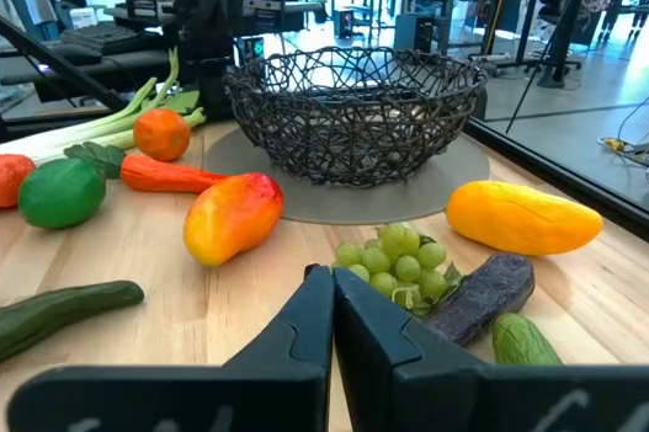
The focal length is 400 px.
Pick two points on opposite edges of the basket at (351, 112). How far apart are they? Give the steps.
True size ≈ 25.3 cm
Edge pixels: (235, 116), (467, 116)
Size in the image = 467 − 235 = 232 px
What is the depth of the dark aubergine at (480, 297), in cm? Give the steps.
True size ≈ 3.2 cm
Edge pixels: (465, 277), (495, 315)
Size in the image = √((495 − 465)² + (315 − 277)²) = 48 px
Depth = focal length × true size / size in the image = 400 × 3.2 / 48 = 26.7 cm
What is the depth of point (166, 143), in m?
0.528
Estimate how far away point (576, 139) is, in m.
2.836
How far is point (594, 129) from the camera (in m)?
2.987
